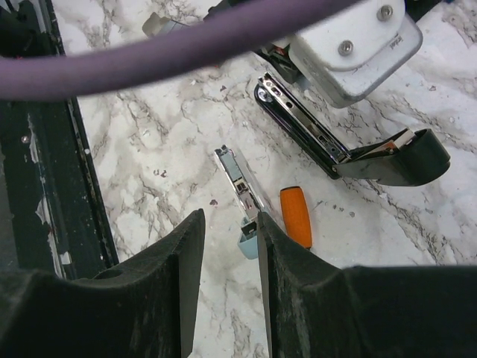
Along the gripper's forward direction, how far do the fingertips have left to the orange-handled screwdriver at <295, 214>?
Options: 0.040 metres | 0.084 metres
=> 0.084 metres
Which direction and how far sideways to align the fingertips with the orange-handled screwdriver at <295, 214>?
Options: 0.062 metres right | 0.062 metres left
=> 0.062 metres right
